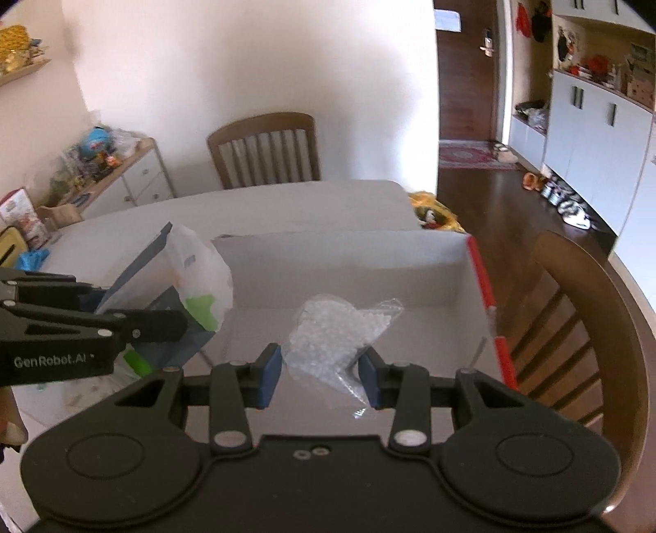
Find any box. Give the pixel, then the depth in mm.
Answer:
(349, 263), 320mm
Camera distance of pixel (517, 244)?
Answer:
1520mm from the camera.
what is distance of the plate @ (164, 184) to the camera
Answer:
The camera can't see the plate from here.
